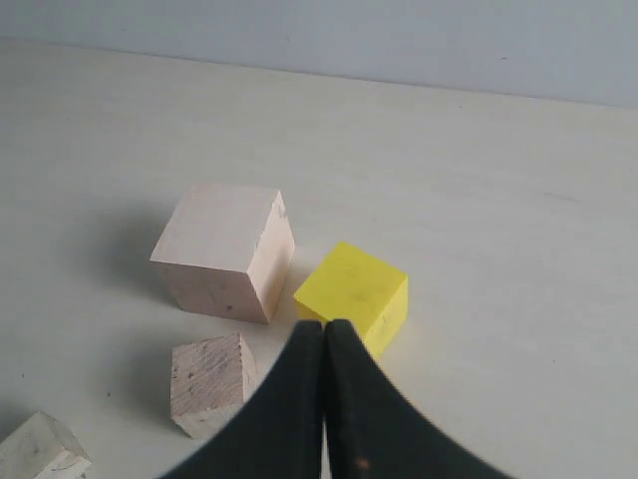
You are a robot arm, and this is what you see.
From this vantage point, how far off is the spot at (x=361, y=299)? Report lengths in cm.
roughly 34.2 centimeters
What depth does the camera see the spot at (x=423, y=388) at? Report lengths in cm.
roughly 35.8 centimeters
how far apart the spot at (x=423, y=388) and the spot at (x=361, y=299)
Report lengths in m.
roughly 0.082 meters
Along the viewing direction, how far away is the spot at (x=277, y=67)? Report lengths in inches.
roughly 25.1 inches
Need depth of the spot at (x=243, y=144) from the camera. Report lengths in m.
roughly 0.552 meters
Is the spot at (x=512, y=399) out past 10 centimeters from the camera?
yep
